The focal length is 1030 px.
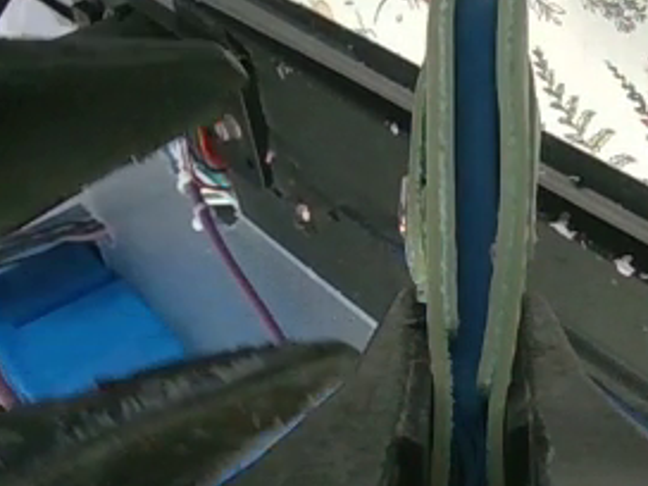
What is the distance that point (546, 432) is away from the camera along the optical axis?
0.296 feet

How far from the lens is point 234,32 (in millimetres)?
458

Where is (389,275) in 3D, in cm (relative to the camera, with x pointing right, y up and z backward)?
(2.9, -1.3, -44.3)

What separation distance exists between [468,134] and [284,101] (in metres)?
0.34

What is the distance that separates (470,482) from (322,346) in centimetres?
5.1

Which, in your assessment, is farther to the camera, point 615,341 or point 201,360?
point 615,341

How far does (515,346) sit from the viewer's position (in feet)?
0.36

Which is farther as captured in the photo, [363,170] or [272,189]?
[272,189]

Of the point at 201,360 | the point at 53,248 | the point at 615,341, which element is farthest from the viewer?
the point at 53,248

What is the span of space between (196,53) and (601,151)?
14.9 cm

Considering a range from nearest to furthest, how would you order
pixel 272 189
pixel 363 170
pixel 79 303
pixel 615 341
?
1. pixel 615 341
2. pixel 363 170
3. pixel 272 189
4. pixel 79 303

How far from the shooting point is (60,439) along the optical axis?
0.445 ft

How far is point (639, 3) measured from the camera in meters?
0.25

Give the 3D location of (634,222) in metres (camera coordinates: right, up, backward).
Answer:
(0.092, 0.006, -0.294)

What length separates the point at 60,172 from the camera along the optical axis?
187 mm

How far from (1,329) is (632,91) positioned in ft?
2.32

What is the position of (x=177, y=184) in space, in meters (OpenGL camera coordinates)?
(-0.087, 0.037, -0.656)

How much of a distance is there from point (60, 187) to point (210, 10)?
294 millimetres

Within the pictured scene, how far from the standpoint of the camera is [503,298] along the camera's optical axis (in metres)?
0.11

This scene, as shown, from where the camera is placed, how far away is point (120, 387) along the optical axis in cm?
14.2

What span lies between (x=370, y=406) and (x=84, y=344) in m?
0.77

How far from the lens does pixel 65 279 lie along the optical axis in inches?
36.47

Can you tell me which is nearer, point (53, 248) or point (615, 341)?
point (615, 341)
